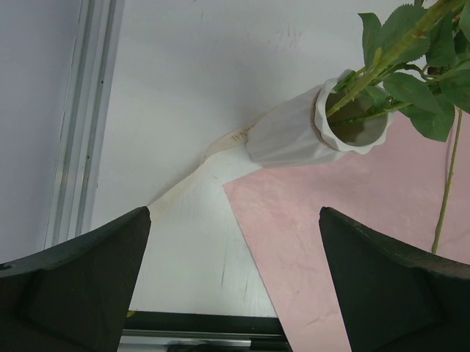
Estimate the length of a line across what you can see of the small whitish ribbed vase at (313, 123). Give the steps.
True size ≈ 7.2 cm
Edge pixels: (299, 95), (333, 160)
Apparent size = √((333 - 299)² + (160 - 95)²) = 73 px
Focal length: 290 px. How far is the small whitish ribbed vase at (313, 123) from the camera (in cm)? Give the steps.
Depth = focal length · true size / apparent size = 290 · 7.2 / 73 = 28.6 cm
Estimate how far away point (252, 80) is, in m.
0.47
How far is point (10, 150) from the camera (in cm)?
34.7
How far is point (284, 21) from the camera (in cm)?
47.6
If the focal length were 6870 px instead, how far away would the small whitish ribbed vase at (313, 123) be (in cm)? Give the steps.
Depth = focal length · true size / apparent size = 6870 · 7.2 / 73 = 677.6 cm
